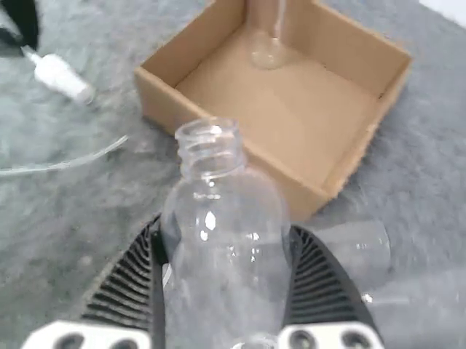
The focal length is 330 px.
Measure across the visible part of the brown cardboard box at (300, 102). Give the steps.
Physical size ~ 16.6 cm
Edge pixels: (189, 25), (366, 147)
Size in the image = sqrt((366 - 189)**2 + (147 - 25)**2) = 215 px
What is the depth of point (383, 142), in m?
0.276
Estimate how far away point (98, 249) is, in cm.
22.8
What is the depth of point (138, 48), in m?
0.306
